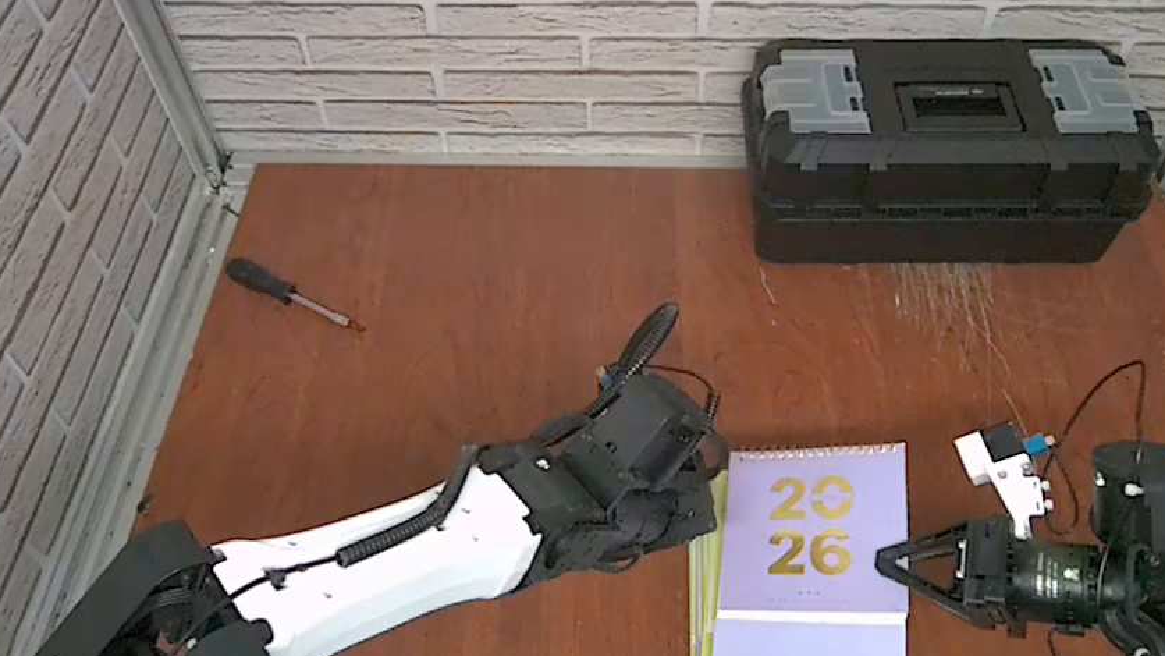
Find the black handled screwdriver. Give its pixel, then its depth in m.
(244, 270), 1.110 m
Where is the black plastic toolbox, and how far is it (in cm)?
(862, 151), 101.5 cm
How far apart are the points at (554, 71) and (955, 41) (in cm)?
46.3
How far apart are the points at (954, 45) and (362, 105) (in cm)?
69.7
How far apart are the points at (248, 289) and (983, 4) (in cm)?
86.8
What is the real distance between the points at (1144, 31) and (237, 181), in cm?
108.2
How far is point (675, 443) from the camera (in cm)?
66.6
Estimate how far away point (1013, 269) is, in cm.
113.2
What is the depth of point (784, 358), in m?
1.066
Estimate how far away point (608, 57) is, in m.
1.167
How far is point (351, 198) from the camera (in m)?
1.205
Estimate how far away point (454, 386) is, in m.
1.034
